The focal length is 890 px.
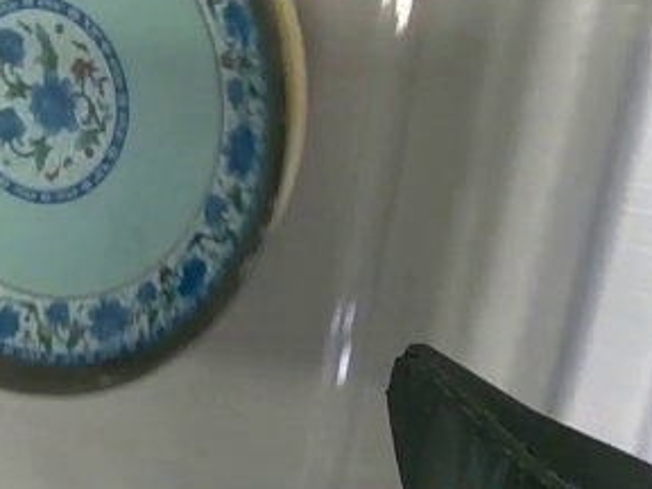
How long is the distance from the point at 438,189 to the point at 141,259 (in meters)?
0.08

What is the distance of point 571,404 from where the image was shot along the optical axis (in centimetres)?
24.7

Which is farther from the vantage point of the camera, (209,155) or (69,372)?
(69,372)

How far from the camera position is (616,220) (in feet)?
0.76

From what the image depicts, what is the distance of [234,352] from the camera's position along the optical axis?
265 mm

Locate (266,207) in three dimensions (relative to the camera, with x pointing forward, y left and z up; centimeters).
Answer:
(21.1, 1.5, 0.9)

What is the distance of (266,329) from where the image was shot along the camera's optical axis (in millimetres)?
261

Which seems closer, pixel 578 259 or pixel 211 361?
pixel 578 259

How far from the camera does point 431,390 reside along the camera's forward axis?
128 millimetres

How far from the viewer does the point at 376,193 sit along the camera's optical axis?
0.797 feet

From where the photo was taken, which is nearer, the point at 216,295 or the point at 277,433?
the point at 216,295

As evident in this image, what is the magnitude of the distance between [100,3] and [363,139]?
77 mm

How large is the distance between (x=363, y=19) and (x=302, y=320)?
0.09 meters

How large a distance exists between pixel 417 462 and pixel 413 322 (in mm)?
114

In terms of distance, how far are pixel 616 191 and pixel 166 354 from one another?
11.9 cm

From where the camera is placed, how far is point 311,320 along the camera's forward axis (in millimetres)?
257

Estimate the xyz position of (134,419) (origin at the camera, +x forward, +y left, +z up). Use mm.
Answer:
(280, 61, -56)

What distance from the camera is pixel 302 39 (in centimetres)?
23.6

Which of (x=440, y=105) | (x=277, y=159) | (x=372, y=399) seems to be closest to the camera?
(x=277, y=159)

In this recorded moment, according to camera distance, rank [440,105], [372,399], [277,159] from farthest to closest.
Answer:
[372,399]
[440,105]
[277,159]

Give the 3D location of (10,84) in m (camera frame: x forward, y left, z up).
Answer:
(0.223, 0.082, 0.042)

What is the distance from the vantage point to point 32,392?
0.777ft

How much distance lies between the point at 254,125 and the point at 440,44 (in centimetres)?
5.4
